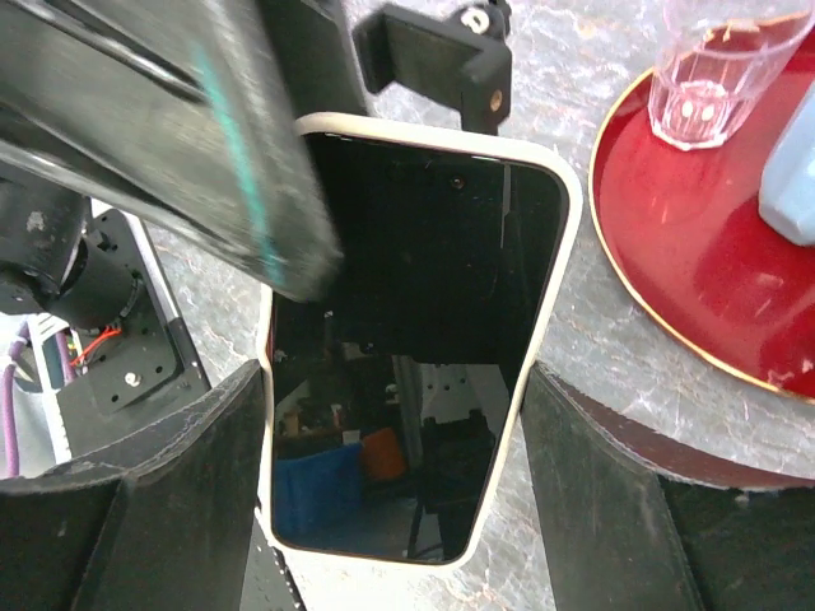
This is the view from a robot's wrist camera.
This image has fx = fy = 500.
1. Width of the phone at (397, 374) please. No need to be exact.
around 75 millimetres
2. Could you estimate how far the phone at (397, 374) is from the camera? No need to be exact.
around 143 millimetres
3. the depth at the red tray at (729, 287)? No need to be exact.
around 324 millimetres
